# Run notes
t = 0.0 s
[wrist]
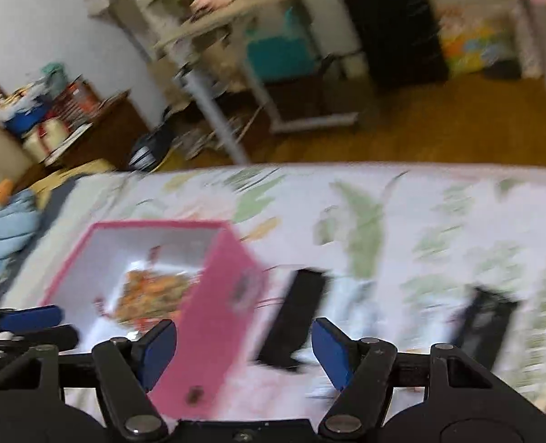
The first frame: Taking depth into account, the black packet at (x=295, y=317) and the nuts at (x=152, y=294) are one hundred ninety-four millimetres apart.
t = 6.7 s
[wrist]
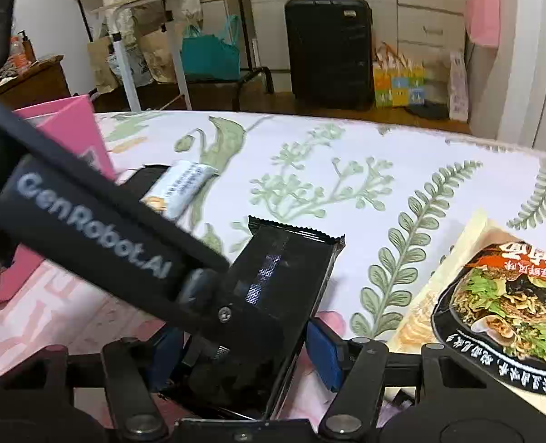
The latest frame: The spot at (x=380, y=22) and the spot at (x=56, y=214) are one thousand six hundred ninety-eight millimetres apart.
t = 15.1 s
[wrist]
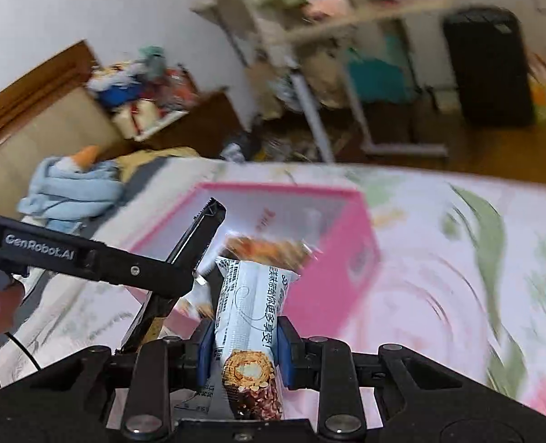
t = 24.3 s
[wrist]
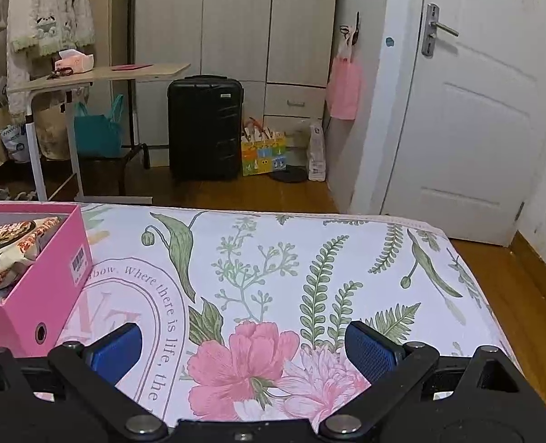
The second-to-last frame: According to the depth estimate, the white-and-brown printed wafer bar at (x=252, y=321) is one hundred twenty-eight millimetres from the camera.
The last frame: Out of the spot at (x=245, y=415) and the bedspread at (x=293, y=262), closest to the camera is the spot at (x=245, y=415).
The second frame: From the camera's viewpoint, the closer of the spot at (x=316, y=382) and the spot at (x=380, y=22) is the spot at (x=316, y=382).
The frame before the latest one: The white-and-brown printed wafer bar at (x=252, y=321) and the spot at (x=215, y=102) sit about one thousand three hundred ninety-four millimetres from each other.
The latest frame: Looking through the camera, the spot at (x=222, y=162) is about one thousand six hundred ninety-eight millimetres away.
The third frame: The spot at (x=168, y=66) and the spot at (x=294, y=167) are one thousand two hundred sixty-six millimetres apart.
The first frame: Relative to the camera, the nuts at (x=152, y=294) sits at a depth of four hundred fourteen millimetres.
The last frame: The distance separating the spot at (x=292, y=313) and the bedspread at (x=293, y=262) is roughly one hundred three millimetres.
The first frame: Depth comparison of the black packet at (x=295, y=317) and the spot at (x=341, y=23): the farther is the spot at (x=341, y=23).
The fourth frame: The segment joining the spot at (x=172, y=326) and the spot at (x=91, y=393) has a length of three hundred thirty-seven millimetres.
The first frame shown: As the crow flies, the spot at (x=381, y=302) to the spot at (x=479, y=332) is one hundred six millimetres.
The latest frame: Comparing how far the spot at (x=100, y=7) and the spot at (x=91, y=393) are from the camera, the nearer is the spot at (x=91, y=393).
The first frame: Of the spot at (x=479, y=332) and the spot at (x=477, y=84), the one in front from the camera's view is the spot at (x=479, y=332).
